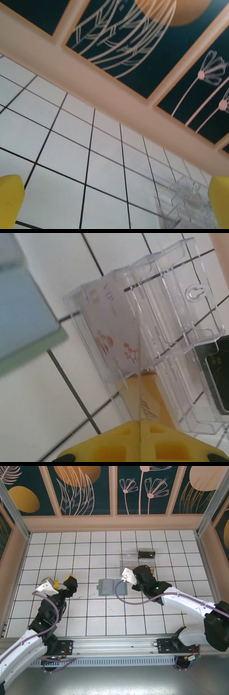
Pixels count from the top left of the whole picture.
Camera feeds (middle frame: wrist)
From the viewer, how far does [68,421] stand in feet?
0.679

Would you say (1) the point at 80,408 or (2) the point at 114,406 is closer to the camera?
(1) the point at 80,408

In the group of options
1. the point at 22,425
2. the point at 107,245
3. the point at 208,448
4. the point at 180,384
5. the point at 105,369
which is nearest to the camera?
the point at 208,448

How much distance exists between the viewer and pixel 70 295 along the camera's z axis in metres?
0.226

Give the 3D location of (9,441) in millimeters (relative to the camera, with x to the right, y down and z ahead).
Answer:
(-84, 76, 178)

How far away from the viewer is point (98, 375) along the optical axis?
23.2cm

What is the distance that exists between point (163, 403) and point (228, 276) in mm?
366

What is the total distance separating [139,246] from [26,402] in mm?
240

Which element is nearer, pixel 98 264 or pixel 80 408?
pixel 80 408

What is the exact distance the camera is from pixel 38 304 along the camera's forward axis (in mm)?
204

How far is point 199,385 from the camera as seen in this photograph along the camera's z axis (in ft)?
1.088

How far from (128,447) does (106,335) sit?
0.156 meters

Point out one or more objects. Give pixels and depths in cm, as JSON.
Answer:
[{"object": "tray", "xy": [179, 329], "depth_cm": 32.1}]

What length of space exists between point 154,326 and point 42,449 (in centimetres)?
19.4

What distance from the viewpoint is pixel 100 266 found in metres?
0.253

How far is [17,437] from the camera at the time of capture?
181 millimetres

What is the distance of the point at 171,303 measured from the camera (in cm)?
31.9

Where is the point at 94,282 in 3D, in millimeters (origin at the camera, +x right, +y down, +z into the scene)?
(-18, -59, 201)
